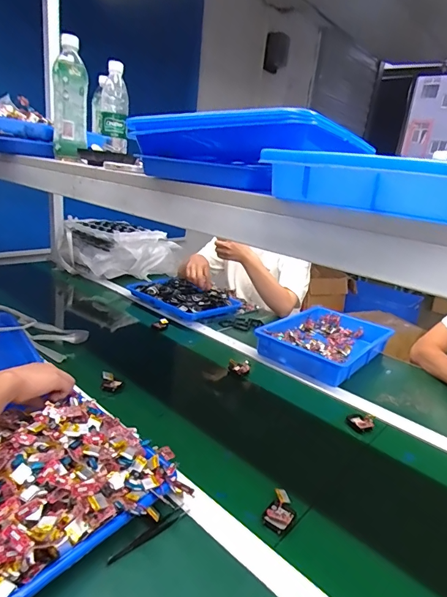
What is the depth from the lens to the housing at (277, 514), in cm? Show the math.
Opposite edges: (285, 490), (267, 527)
Actual size across the line of sight ≈ 5.6 cm
Apparent size = √((285 - 267)² + (527 - 490)²) = 41 px
Focal length ≈ 390 px
Distance = focal length · actual size / apparent size = 390 · 5.6 / 41 = 53.3 cm
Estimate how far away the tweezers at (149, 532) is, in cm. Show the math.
Opposite edges: (108, 565), (181, 507)
Actual size across the line of sight ≈ 11.7 cm
Apparent size = √((181 - 108)² + (565 - 507)²) = 93 px
Distance = focal length · actual size / apparent size = 390 · 11.7 / 93 = 49.1 cm
